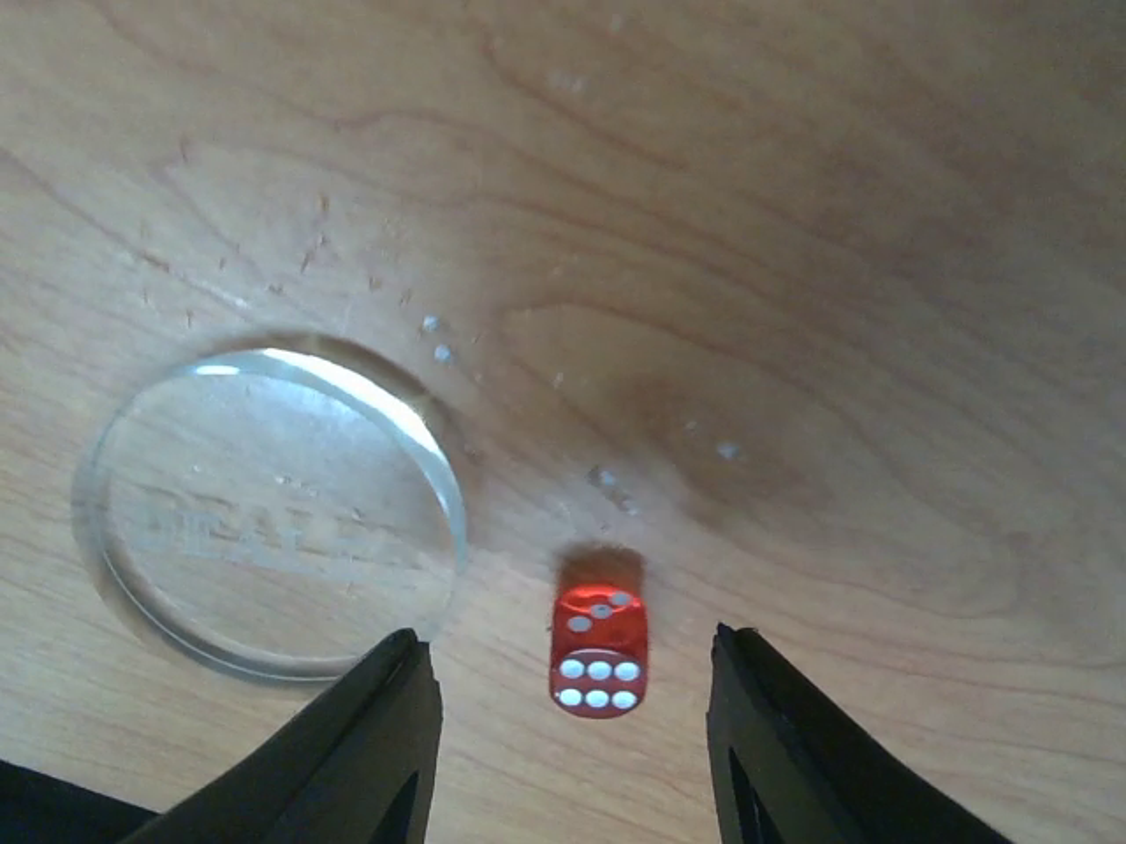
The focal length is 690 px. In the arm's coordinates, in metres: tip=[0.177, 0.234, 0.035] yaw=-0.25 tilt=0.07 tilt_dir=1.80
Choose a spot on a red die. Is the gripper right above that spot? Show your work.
Red die: pixel (600, 628)
Going straight down, the gripper lands at: (577, 559)
Offset right in the image ≈ 0.004 m
Offset up in the image ≈ -0.006 m
Image right, in the arm's axes = (cos(yaw), sin(yaw)) = (cos(-0.25), sin(-0.25)) = (0.969, -0.247)
Image up, in the arm's axes = (-sin(yaw), cos(yaw)) = (0.247, 0.969)
Move = offset right × image right + offset up × image up = 0.004 × (0.969, -0.247) + (-0.006) × (0.247, 0.969) = (0.002, -0.007) m
Goal = tip + move = (0.177, 0.234) + (0.002, -0.007) = (0.179, 0.227) m
Length of the move = √(0.002² + (-0.007)²) = 0.007 m
Lined up (within 0.02 m)? 0.007 < 0.02, so yes
